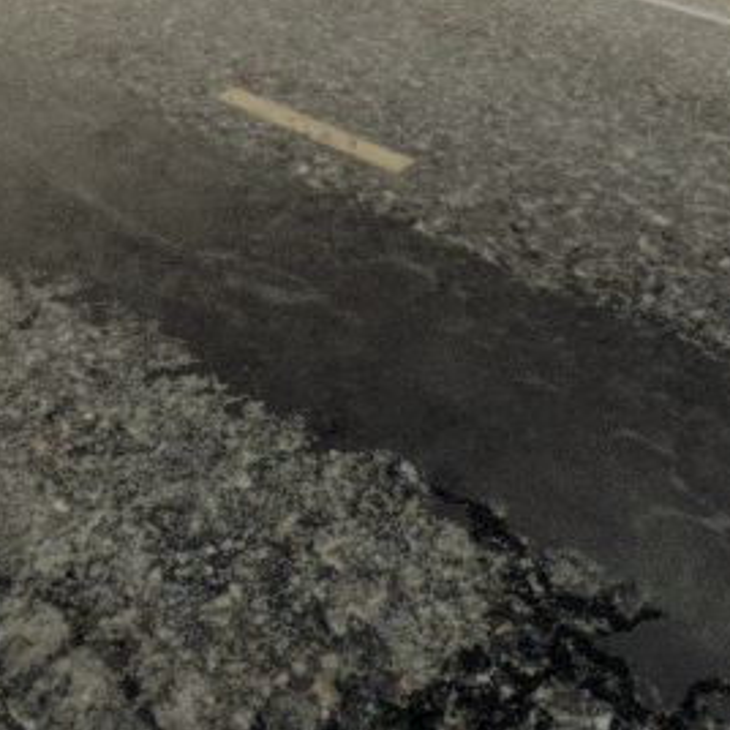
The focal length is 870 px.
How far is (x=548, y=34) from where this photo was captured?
648 centimetres

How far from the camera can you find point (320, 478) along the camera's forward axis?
377 centimetres

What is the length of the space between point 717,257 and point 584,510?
5.89ft

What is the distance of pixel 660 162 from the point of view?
5140mm

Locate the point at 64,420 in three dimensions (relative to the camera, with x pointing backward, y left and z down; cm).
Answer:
(-408, 123, 19)

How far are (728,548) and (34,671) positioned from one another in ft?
8.15

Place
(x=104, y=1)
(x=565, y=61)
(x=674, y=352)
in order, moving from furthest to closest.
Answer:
1. (x=104, y=1)
2. (x=565, y=61)
3. (x=674, y=352)

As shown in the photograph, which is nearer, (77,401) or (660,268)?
(77,401)

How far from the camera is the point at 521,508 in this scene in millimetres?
3586

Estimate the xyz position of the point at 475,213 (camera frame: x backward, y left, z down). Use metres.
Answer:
(-4.84, -0.63, -0.86)

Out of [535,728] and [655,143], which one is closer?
[535,728]

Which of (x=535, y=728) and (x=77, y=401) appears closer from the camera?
(x=535, y=728)

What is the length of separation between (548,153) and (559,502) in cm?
251

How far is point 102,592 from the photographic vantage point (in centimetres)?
355

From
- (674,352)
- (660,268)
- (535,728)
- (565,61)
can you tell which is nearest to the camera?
(535,728)

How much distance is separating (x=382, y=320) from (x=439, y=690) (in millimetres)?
1724

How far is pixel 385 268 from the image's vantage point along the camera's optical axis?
4.57 metres

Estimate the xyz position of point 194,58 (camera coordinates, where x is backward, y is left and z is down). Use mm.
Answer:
(-6191, 1203, -2202)

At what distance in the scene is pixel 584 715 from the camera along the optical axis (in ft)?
10.1

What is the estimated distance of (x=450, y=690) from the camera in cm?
318

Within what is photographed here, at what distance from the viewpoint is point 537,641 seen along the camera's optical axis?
3.25 meters

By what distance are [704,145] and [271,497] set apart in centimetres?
351

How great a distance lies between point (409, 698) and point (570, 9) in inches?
224
